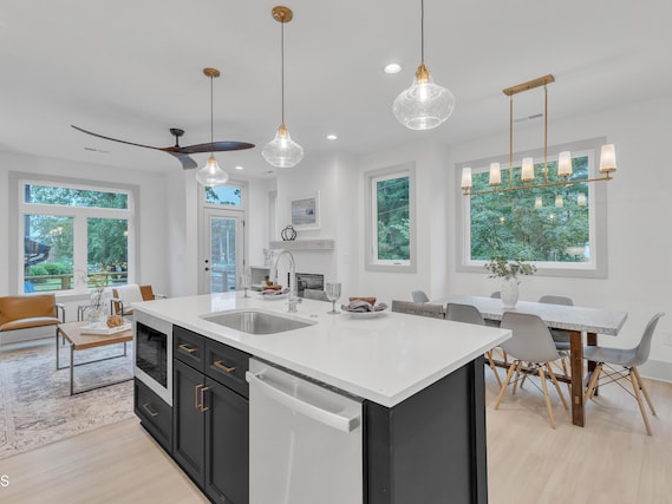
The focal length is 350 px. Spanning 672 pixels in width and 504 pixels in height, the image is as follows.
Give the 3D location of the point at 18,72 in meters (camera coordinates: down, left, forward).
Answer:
(-1.40, 2.47, 2.84)

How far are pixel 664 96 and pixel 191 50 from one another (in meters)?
4.16

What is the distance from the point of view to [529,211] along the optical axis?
4.19 m

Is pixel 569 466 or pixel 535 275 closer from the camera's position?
pixel 569 466

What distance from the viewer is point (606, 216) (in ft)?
11.7

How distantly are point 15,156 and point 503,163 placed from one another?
6675 mm

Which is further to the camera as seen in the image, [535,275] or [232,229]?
[232,229]

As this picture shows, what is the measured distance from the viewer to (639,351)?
242cm

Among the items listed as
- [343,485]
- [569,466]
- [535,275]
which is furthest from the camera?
[535,275]

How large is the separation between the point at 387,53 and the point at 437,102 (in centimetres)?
95

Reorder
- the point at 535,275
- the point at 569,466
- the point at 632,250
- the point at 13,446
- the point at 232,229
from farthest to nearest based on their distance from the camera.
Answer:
the point at 232,229
the point at 535,275
the point at 632,250
the point at 13,446
the point at 569,466

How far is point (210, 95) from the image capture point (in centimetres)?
324

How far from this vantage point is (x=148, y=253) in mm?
6408

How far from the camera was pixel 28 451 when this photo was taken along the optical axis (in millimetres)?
2382

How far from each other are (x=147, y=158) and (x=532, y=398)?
5.81 metres

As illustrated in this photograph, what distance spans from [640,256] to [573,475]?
250cm

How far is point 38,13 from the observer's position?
84.5 inches

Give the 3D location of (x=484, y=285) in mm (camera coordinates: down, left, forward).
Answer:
(421, -1905, 4433)

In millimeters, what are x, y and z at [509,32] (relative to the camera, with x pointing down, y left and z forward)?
(-1448, -1146, 2281)

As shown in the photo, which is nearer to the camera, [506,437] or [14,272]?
[506,437]

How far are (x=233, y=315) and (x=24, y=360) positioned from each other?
368cm

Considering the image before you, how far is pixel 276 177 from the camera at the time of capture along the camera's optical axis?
628 centimetres

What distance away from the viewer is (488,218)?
452 cm
